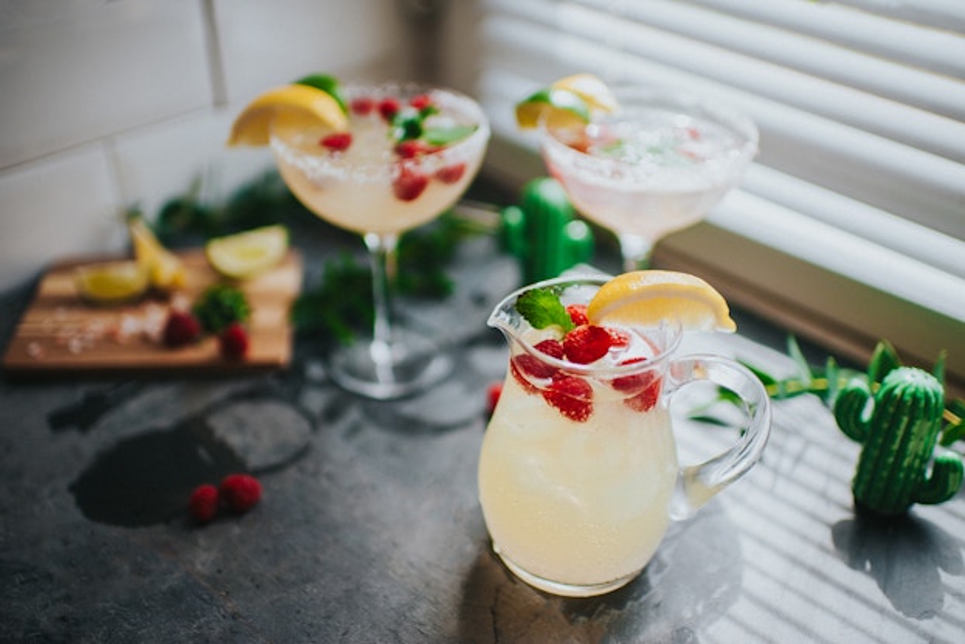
Q1. how wide would u say the mint leaf garnish located at column 543, row 309 is
Round it.
A1. Best guess: 2 cm.

Q2. Quick check: width of the glass pitcher located at column 599, row 453? Round it.
A2. Close to 13 cm.

Q3. The length of the coupe cocktail glass located at column 383, row 213 is what? Round it.
A3. Around 17 cm, longest side.

Q4. Next: the glass pitcher located at column 599, row 453 or the green cactus figurine located at column 545, row 231, which is closer to the camera?
A4. The glass pitcher sits closer.

Q5. How far should the jaws open to grab the green cactus figurine located at column 545, row 231? Round it.
A5. Something like 5 cm.

Q6. What would the lemon wedge on pitcher rim located at column 660, row 301 measure tip to tip? Round it.
A6. About 6 cm.

